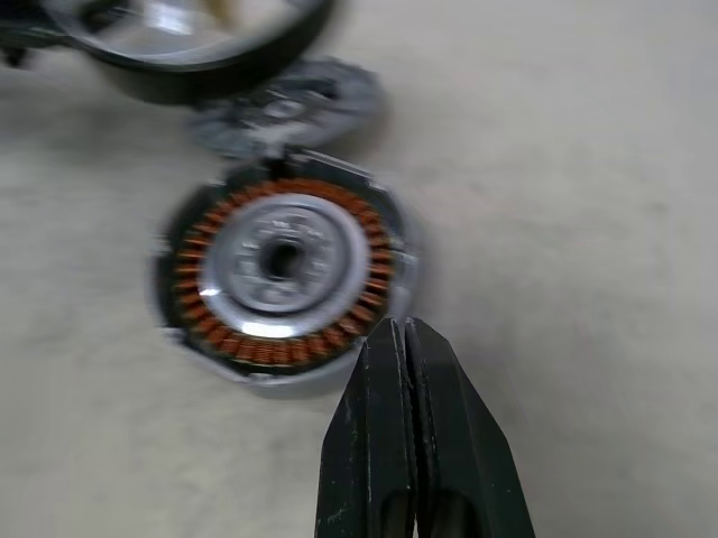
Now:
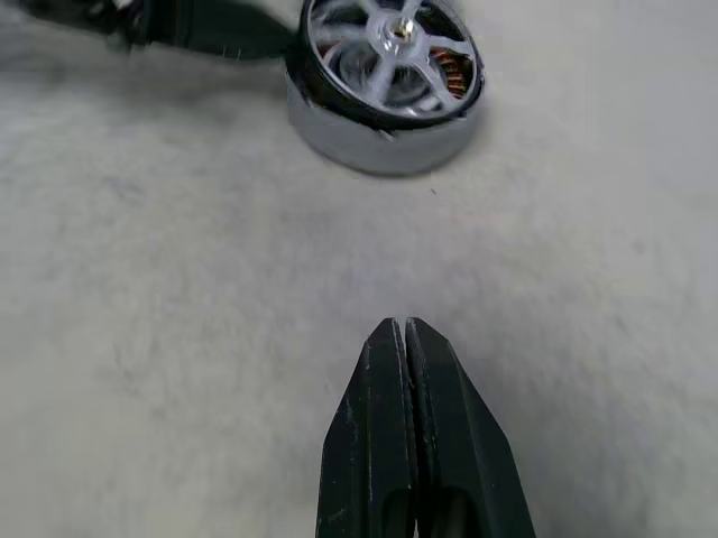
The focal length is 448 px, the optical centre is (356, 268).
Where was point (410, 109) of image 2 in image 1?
moved
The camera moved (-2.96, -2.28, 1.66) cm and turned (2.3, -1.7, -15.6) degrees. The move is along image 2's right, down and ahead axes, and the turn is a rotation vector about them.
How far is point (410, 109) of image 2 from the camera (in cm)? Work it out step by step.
In image 1: it moved, so can't triangulate
Depth: about 17.9 cm
